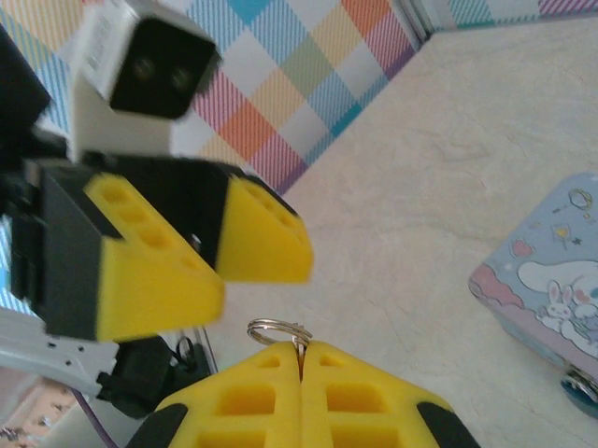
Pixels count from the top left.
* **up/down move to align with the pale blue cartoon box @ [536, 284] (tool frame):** 7.8 cm down
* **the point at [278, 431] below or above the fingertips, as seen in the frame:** below
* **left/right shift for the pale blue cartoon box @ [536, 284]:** 16.9 cm to the right
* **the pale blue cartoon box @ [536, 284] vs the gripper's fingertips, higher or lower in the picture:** higher
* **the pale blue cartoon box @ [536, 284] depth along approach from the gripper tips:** 14.5 cm
